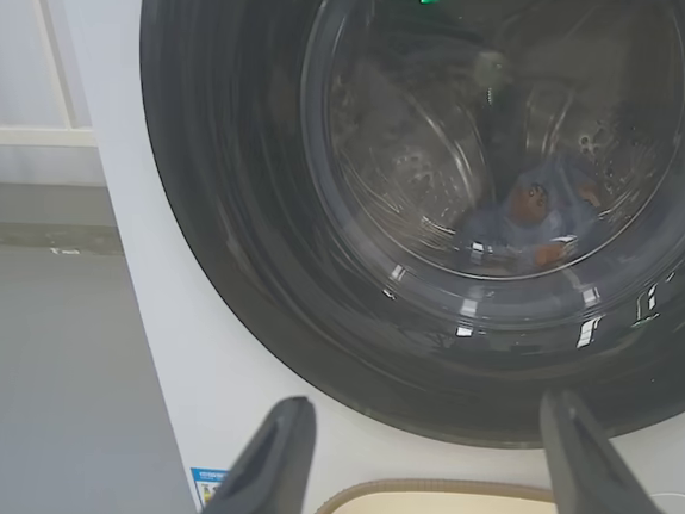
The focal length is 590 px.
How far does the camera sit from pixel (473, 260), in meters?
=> I'd say 0.448 meters.
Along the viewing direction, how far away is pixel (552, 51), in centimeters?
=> Its depth is about 37.3 centimeters.
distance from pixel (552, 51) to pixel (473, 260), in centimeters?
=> Estimated: 16.0 centimeters.
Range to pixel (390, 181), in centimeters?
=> It's about 44.3 centimeters away.
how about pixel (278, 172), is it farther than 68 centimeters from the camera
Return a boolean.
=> false
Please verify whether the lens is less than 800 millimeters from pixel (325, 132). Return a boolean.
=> true
